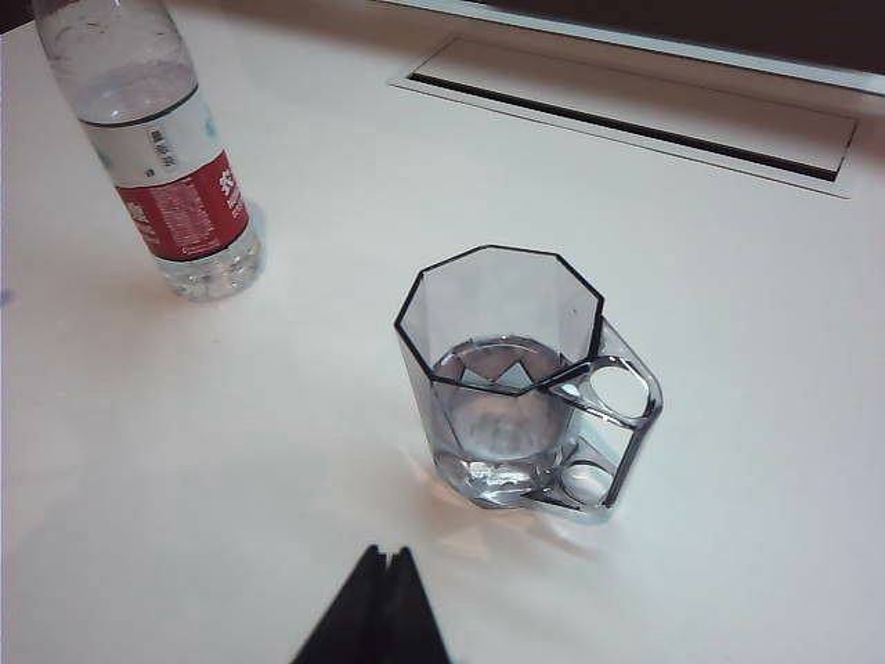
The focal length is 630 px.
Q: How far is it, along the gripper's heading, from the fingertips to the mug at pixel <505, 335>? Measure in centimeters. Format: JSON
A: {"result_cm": 18.7}
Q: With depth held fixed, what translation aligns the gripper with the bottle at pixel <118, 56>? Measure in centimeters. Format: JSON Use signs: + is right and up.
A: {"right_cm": -15.5, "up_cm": 3.6}
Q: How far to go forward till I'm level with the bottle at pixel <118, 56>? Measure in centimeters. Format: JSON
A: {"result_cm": 25.9}
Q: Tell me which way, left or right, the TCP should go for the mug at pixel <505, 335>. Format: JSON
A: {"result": "right"}
